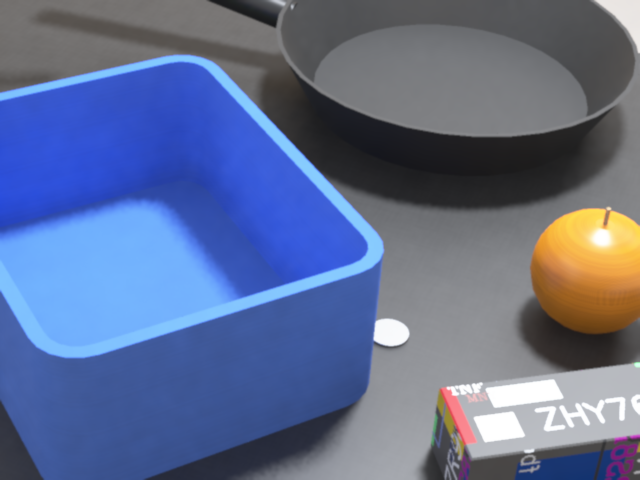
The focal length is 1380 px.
From the camera's viewpoint, is pixel <30, 404> closer in than pixel <486, 310>? -> Yes
Looking at this photo, what's the depth of the coin at pixel <390, 333>? -> Looks like 73.9 cm.
Does pixel <352, 394> appear closer to the camera than pixel <634, 204> in this picture? -> Yes
What's the range from the camera to pixel <491, 35>? -> Maybe 100.5 cm.
What's the range from the camera to pixel <541, 350>? -> 73.8 cm, roughly.
How far does pixel <168, 66> lie from the point of view of this shot? -> I'd estimate 78.8 cm.
How far is pixel <491, 35> away from pixel <168, 66>? -> approx 30.7 cm
